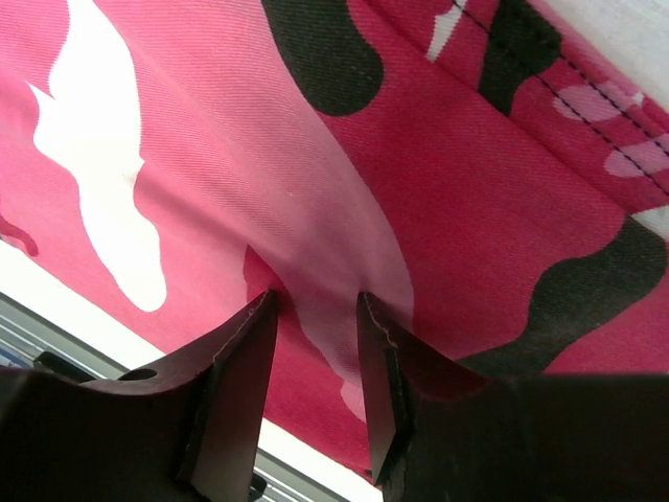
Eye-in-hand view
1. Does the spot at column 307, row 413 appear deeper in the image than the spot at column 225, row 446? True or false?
True.
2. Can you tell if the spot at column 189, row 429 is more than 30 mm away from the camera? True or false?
True.
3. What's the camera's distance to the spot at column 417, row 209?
The photo places the spot at column 417, row 209 at a depth of 108 mm.
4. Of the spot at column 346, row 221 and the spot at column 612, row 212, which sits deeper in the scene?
Of the spot at column 346, row 221 and the spot at column 612, row 212, the camera is farther from the spot at column 346, row 221.
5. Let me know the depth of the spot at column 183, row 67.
Relative to the camera, the spot at column 183, row 67 sits at a depth of 106 mm.
